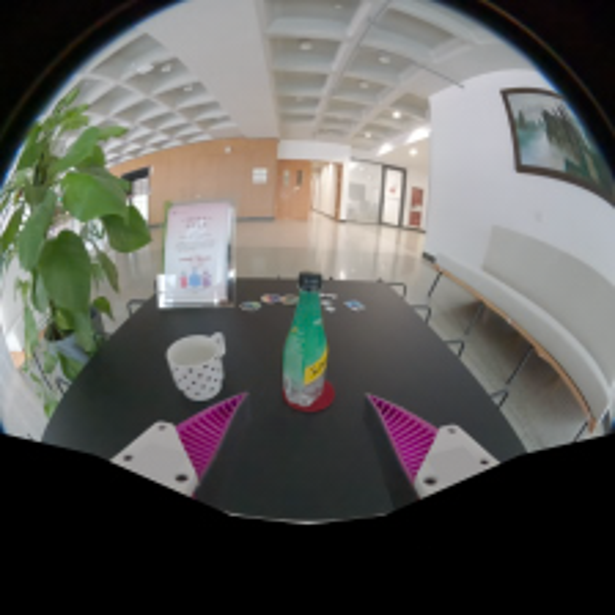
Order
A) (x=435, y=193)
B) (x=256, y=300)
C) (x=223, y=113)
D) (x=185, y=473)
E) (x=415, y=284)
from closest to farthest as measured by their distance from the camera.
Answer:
(x=185, y=473), (x=256, y=300), (x=415, y=284), (x=435, y=193), (x=223, y=113)

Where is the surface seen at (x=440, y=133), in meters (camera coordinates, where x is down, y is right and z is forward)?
(-2.675, 2.048, 2.483)

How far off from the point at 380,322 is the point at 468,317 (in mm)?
1526

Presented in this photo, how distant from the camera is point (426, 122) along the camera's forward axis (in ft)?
11.835

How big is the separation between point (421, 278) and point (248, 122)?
5173 mm

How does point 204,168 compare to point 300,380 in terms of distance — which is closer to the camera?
point 300,380

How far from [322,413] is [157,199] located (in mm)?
7853

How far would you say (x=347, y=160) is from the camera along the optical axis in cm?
601.7

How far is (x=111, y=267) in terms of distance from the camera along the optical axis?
646 mm

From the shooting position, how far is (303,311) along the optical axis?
31.1cm

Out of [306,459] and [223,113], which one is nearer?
[306,459]

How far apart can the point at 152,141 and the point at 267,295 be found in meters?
7.280

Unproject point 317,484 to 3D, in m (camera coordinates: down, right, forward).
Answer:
(0.221, 0.012, 0.238)

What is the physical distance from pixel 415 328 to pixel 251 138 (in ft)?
23.942

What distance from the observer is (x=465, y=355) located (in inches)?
45.96

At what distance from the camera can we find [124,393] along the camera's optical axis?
0.320 meters

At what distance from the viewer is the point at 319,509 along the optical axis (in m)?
0.203

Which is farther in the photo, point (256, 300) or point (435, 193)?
point (435, 193)

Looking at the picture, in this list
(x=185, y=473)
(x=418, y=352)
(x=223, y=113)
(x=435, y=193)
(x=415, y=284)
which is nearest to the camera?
(x=185, y=473)

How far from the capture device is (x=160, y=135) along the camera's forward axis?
4185mm

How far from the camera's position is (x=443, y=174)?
8.835ft

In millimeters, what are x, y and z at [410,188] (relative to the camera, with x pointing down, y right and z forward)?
(-3451, 2987, 5907)

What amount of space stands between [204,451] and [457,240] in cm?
334.7
